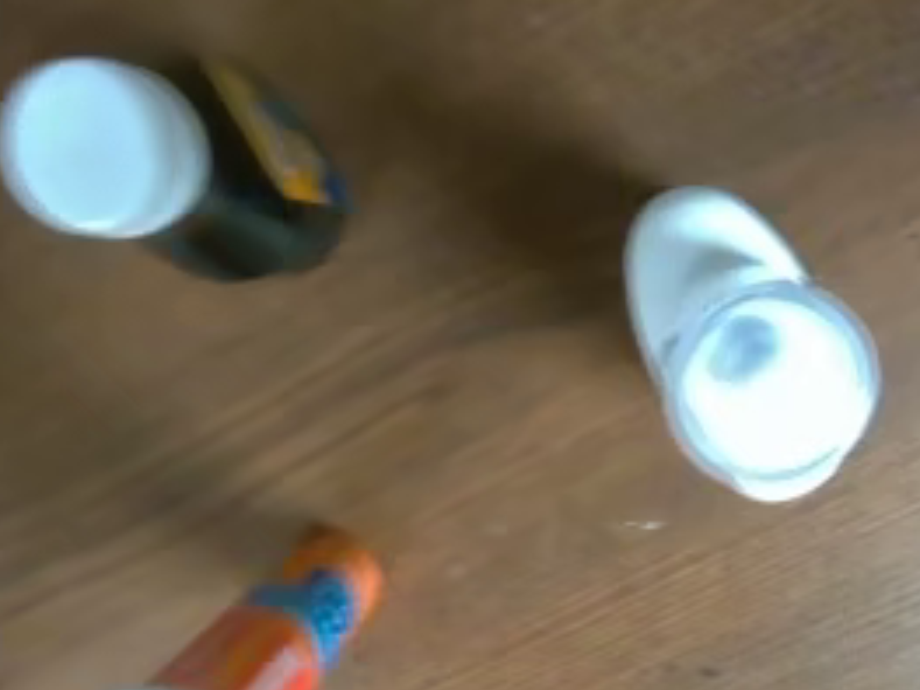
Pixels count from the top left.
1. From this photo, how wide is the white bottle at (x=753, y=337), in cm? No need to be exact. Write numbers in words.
Three centimetres.
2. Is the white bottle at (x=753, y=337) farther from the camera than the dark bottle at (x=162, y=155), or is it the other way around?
The dark bottle.
